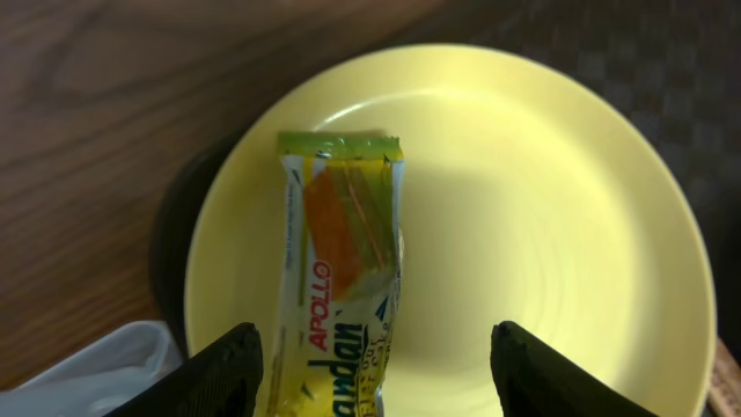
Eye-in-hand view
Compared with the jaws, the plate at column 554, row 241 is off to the right.
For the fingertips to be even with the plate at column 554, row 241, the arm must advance 2 in.
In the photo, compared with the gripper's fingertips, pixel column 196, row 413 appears lower.
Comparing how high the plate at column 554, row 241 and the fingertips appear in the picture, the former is higher.
